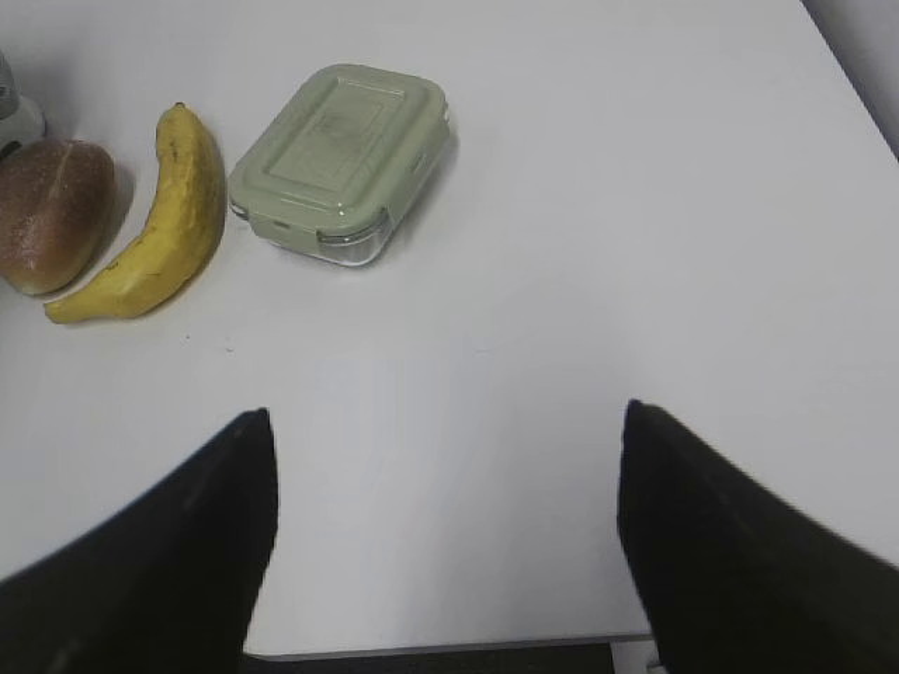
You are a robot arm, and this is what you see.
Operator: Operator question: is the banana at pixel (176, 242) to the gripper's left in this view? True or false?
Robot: True.
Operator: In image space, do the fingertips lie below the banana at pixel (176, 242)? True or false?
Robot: True.
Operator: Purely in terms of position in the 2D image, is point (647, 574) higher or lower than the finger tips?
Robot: Lower.
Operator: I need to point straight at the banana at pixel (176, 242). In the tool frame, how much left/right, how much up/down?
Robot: Left: 15.7cm and down: 6.1cm.
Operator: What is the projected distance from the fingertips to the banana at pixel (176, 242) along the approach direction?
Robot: 30.3cm.
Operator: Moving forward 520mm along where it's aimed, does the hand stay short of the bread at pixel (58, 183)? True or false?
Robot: False.
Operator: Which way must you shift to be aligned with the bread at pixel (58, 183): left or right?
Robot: Left.
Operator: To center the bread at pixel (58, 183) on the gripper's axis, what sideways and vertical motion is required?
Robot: Left: 22.7cm and down: 2.9cm.
